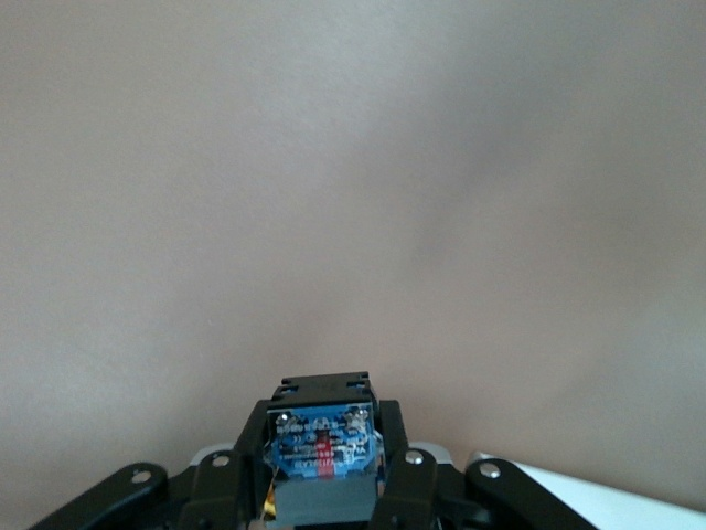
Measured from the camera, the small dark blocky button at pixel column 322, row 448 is 129mm away.
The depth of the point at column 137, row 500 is 100mm.
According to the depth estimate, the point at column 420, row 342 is 390mm from the camera.
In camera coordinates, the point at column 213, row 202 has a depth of 343mm.
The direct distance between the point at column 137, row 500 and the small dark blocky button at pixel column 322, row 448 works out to 51mm.
